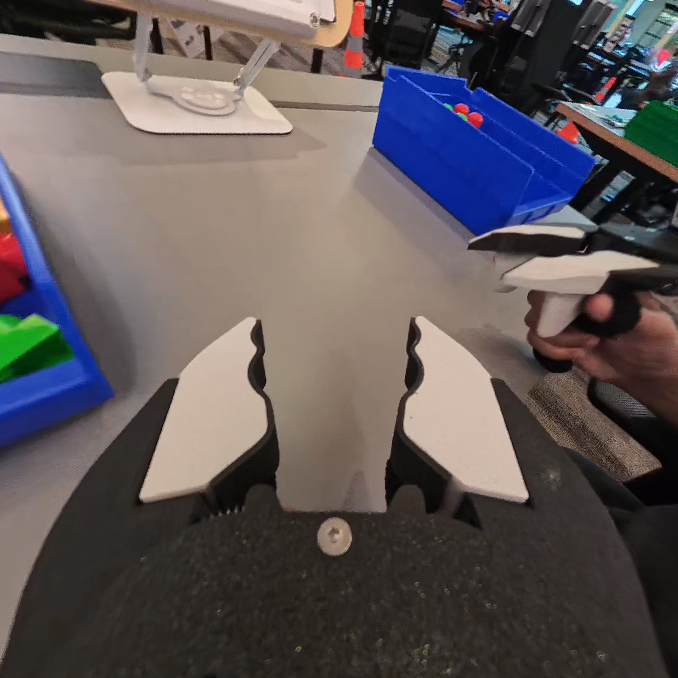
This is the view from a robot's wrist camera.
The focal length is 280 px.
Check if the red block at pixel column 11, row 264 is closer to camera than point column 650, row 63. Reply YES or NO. YES
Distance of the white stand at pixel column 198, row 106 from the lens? Somewhere near 40.2 cm.
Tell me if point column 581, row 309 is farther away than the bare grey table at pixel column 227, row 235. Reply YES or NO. NO
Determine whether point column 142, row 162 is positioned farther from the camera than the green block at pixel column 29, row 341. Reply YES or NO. YES
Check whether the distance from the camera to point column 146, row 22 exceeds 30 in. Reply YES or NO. NO
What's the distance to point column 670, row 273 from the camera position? Maybe 17.1 cm.
